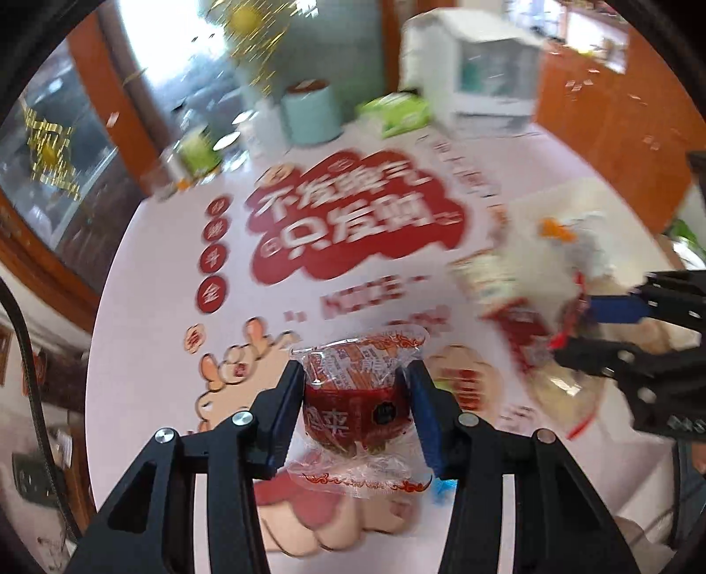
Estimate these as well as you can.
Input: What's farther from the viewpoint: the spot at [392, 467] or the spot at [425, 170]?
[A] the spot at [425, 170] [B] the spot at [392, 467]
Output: [A] the spot at [425, 170]
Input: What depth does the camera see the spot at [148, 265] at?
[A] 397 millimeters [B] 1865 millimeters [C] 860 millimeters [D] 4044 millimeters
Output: [A] 397 millimeters
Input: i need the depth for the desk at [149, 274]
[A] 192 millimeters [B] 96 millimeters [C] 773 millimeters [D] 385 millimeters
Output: [D] 385 millimeters
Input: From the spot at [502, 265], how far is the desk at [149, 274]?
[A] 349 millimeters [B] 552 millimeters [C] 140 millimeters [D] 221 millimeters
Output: [B] 552 millimeters
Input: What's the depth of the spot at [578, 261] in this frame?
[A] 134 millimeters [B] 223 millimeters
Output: [B] 223 millimeters
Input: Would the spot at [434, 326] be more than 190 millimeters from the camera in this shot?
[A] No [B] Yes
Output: [B] Yes
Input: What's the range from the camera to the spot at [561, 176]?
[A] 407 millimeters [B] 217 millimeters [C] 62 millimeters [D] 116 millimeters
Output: [A] 407 millimeters
